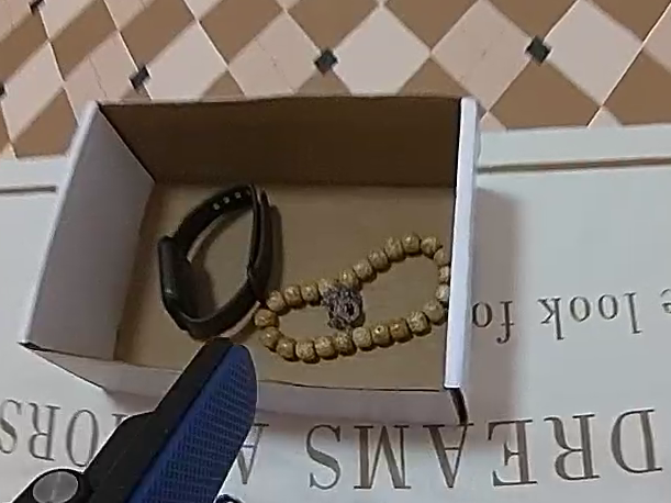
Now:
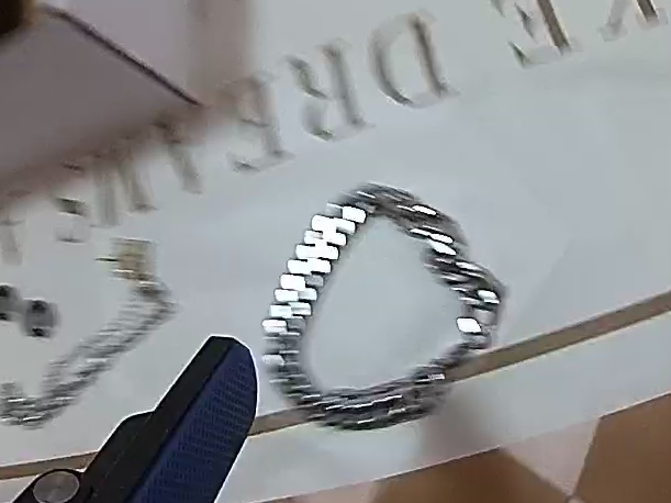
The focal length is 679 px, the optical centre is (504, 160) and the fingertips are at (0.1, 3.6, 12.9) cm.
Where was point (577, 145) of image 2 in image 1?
out of view
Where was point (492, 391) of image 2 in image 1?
out of view
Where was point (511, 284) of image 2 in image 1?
out of view
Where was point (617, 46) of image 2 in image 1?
out of view
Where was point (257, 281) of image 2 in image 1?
out of view
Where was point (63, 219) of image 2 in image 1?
[311, 465]
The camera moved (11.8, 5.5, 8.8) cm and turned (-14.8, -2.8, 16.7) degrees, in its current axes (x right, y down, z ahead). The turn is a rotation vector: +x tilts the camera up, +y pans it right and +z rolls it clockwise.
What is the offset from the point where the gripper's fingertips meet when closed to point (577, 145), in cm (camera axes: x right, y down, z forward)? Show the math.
In image 1: out of view, so can't triangulate
Depth by eye ≈ 18.2 cm
Right of the camera = (x − centre x) × depth ÷ focal length = (577 − 504) × 18.2 ÷ 679 = 2.0 cm
Down from the camera = (y − centre y) × depth ÷ focal length = (145 − 160) × 18.2 ÷ 679 = -0.4 cm
From the fingertips = (right, down, depth) − fingertips = (2.0, -0.4, 18.2) − (0.1, 3.6, 12.9) = (1.9, -4.0, 5.3) cm
Between the fingers? no
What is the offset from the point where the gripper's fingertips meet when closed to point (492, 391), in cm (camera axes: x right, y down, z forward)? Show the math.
In image 1: out of view, so can't triangulate
Depth by eye ≈ 16.8 cm
Right of the camera ≈ -0.3 cm
Down from the camera ≈ 5.9 cm
From the fingertips = (right, down, depth) − fingertips = (-0.3, 5.9, 16.8) − (0.1, 3.6, 12.9) = (-0.4, 2.3, 3.9) cm
Between the fingers? no
